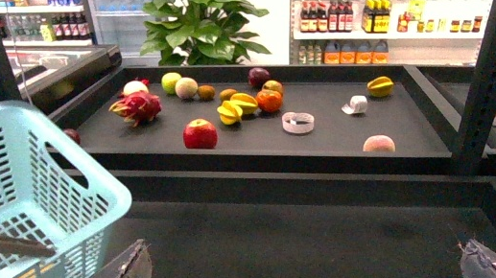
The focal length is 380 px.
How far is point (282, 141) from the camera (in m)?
1.101
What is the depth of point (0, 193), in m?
0.612
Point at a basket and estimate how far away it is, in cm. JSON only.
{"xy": [17, 193], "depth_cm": 63.4}
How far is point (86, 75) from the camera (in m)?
1.366
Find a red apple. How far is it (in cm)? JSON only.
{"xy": [200, 132], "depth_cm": 102.8}
